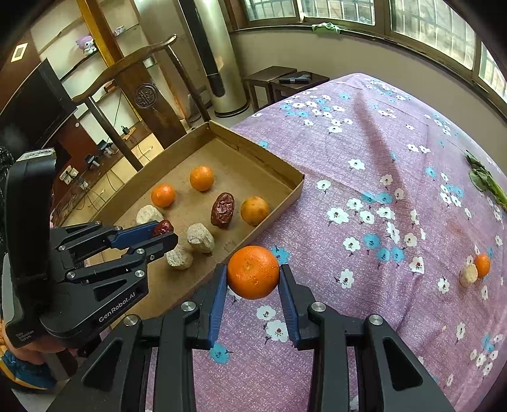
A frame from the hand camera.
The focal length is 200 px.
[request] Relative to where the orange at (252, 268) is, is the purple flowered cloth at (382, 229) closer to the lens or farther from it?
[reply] Farther.
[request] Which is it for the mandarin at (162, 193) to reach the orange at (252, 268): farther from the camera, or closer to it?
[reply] Closer.
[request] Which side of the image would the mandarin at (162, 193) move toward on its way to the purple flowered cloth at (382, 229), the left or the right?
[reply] Right.
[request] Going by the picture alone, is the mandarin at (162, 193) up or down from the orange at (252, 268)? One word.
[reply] Up.
